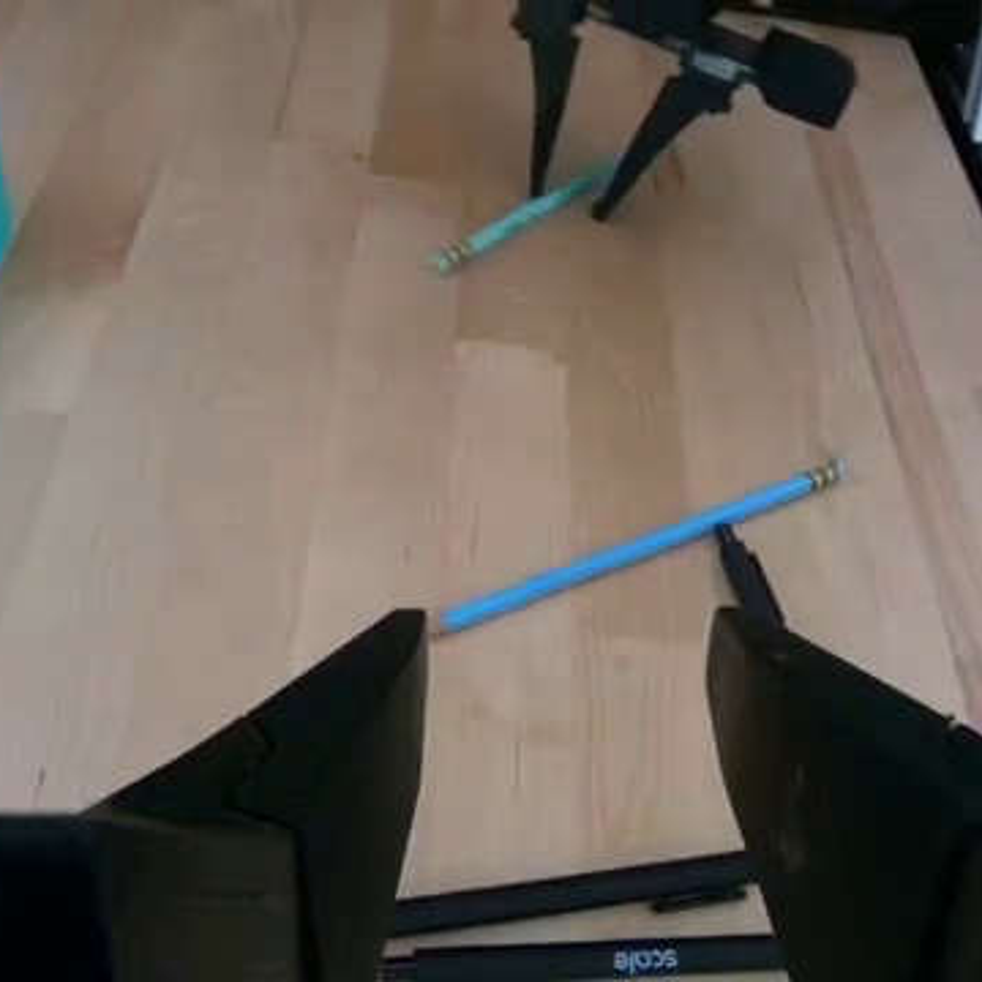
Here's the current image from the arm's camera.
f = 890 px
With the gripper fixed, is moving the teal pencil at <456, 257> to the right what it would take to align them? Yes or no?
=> yes
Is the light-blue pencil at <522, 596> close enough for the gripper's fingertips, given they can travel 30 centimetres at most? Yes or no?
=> yes
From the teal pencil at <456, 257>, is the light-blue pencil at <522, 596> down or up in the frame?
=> down
